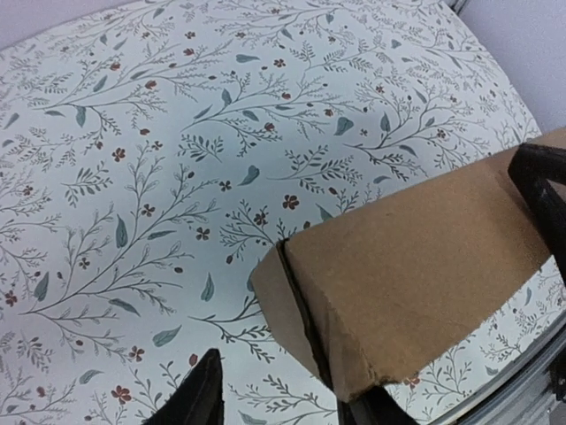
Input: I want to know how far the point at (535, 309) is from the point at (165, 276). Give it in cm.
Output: Roughly 47.1 cm
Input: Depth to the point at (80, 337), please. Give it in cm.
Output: Roughly 23.1 cm
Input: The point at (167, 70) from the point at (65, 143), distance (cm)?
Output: Roughly 16.2 cm
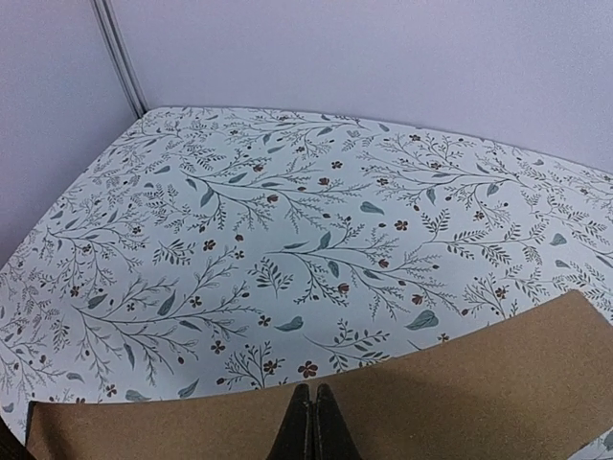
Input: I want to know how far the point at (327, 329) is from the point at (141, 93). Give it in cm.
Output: Roughly 70.9 cm
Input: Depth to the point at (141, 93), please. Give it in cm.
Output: Roughly 68.1 cm
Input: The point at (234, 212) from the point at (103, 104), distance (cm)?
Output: Roughly 49.1 cm
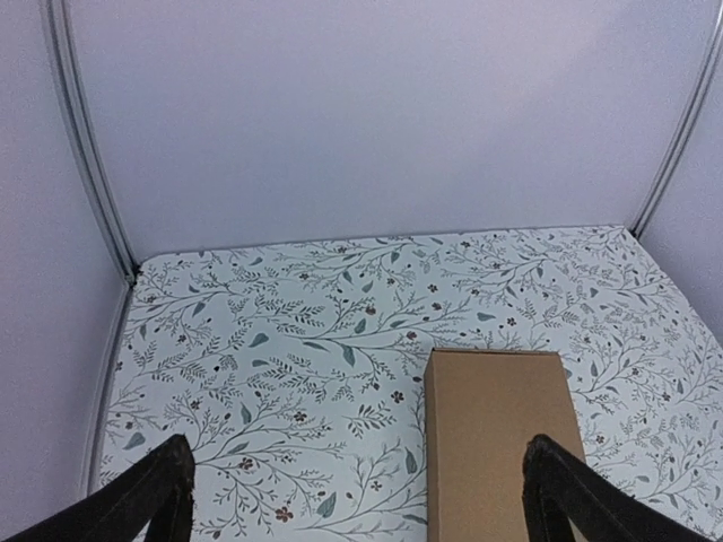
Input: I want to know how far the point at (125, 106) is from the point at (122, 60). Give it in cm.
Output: Roughly 7.2 cm
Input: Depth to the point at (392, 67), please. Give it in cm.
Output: Roughly 51.3 cm
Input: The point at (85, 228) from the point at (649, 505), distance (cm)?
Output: Roughly 92.2 cm
